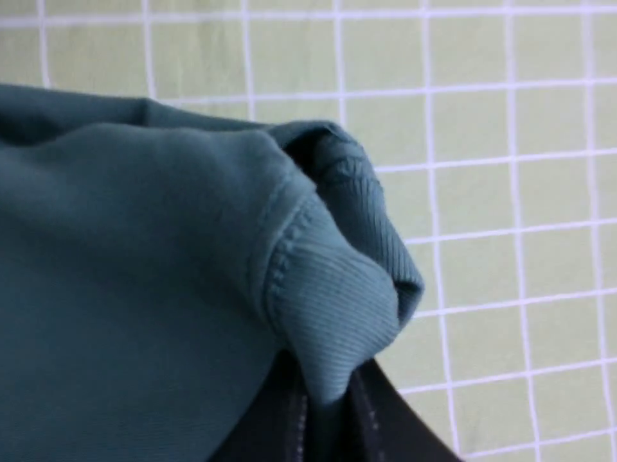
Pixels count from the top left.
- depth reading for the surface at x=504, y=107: 31 centimetres
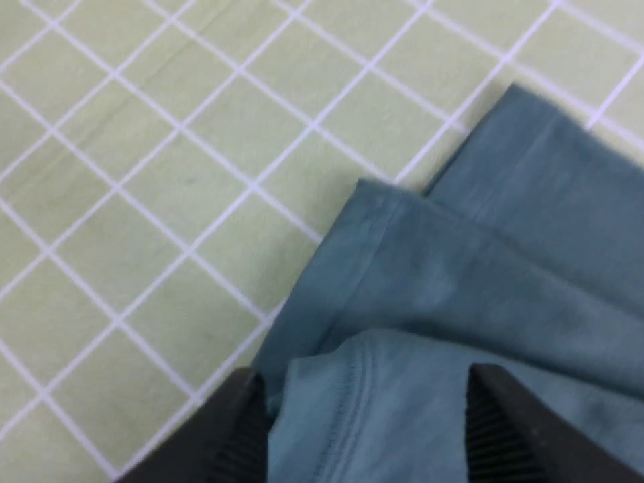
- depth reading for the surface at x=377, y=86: 28 centimetres
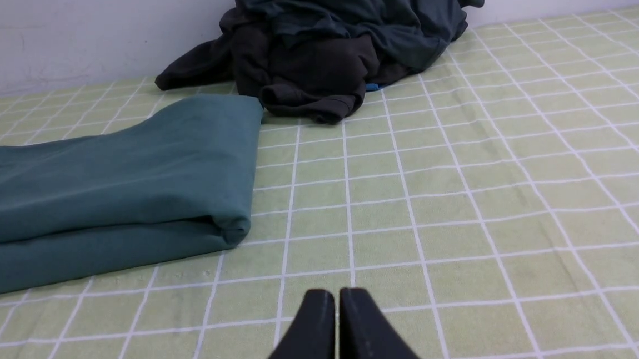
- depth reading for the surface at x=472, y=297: 32 centimetres
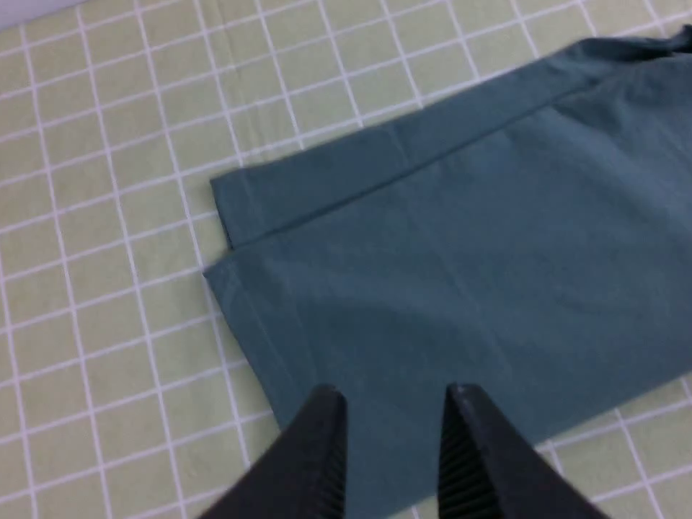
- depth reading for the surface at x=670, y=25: 49 centimetres
